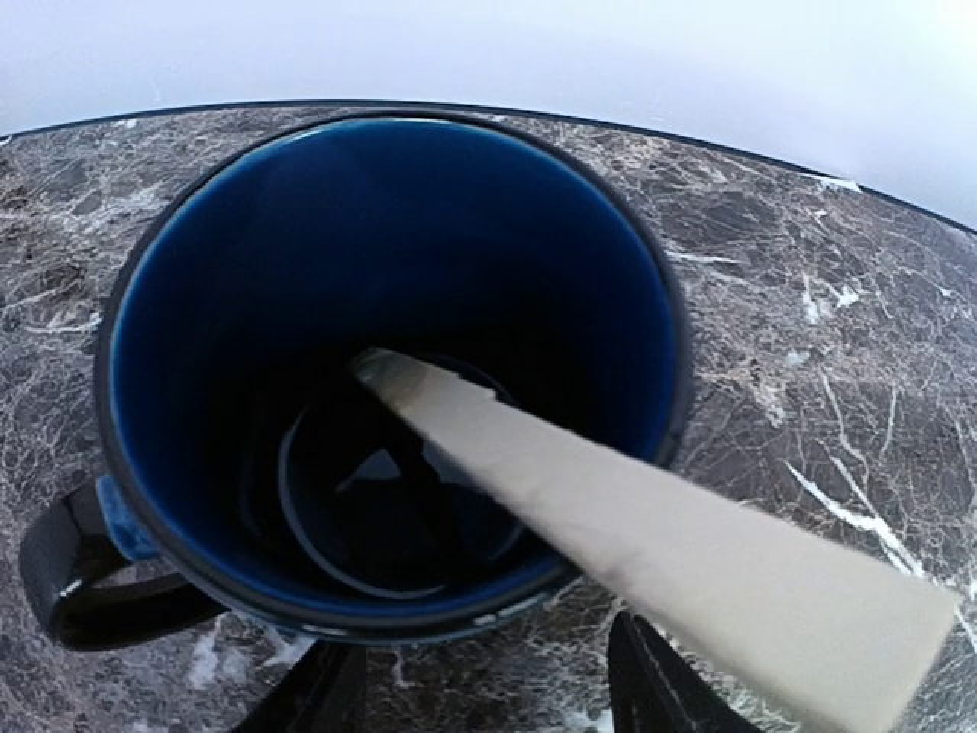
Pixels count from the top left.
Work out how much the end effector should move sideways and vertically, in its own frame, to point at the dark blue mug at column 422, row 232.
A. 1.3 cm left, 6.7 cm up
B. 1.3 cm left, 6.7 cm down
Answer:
A
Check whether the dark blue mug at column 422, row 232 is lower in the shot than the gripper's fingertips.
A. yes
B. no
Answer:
B
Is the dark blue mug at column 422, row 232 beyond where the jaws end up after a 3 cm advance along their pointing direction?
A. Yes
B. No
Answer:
A
